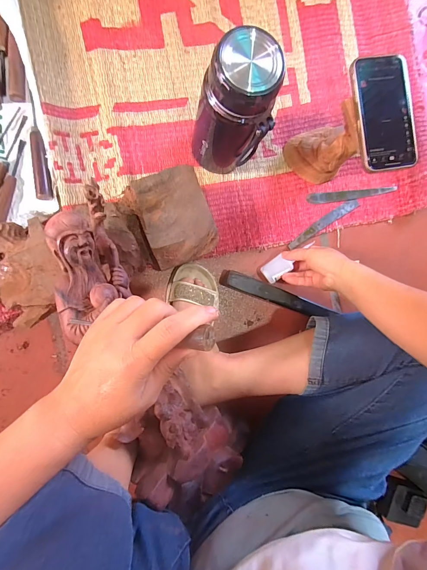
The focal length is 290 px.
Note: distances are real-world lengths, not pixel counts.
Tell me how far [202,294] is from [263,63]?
314 mm

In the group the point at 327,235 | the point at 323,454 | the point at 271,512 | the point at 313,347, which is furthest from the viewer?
the point at 327,235

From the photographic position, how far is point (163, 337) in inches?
8.12

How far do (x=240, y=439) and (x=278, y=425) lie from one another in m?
0.069

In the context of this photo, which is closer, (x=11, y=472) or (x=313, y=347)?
(x=11, y=472)

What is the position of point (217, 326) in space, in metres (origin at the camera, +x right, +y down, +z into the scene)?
(0.008, 0.076, 0.533)

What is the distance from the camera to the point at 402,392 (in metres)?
0.356

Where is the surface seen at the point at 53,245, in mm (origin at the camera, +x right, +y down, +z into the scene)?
(-183, -45, 334)

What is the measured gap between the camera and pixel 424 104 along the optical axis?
1.891 ft

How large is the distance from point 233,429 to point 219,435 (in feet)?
0.141

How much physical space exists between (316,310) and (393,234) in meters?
0.242

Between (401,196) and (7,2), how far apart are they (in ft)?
2.428

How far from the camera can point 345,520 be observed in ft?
1.052

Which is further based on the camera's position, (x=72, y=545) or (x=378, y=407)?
(x=378, y=407)

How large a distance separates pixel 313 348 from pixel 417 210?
1.287ft

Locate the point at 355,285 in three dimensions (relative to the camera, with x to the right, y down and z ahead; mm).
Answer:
(195, 0, 401)

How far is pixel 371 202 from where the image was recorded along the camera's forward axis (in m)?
0.582

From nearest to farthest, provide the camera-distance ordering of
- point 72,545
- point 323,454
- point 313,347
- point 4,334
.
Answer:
point 72,545
point 323,454
point 313,347
point 4,334

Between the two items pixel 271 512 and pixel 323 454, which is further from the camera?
pixel 323 454

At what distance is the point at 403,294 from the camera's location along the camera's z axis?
34.4 centimetres

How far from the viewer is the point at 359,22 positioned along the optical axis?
570 millimetres

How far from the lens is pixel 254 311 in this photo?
55.3cm

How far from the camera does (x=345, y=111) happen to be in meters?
0.396
